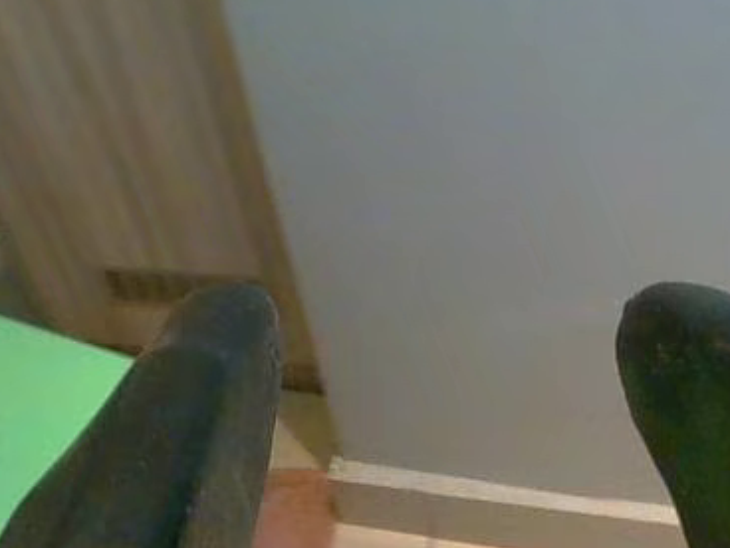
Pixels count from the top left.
Question: If you measured from the camera, would point (223, 191) or point (197, 388) be closer?
Answer: point (197, 388)

Question: Which sits closer to the camera, point (149, 449) or point (207, 143), in this frame?
Answer: point (149, 449)

Question: Need depth of point (667, 88) from the camera. Use m. A rough figure will do.
Answer: 0.56

Question: checking depth order, point (685, 22) or point (641, 423) nearer the camera?
Answer: point (641, 423)

